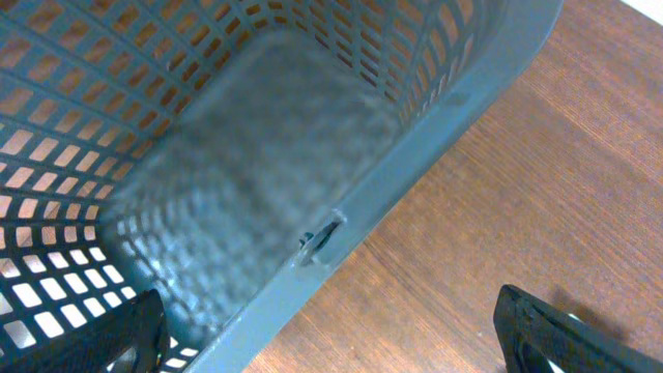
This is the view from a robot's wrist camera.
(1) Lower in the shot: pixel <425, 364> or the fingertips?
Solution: Pixel <425, 364>.
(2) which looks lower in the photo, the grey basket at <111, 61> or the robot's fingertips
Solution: The robot's fingertips.
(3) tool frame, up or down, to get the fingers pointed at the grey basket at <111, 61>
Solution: Up.
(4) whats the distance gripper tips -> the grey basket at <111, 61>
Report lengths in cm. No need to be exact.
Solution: 33 cm.
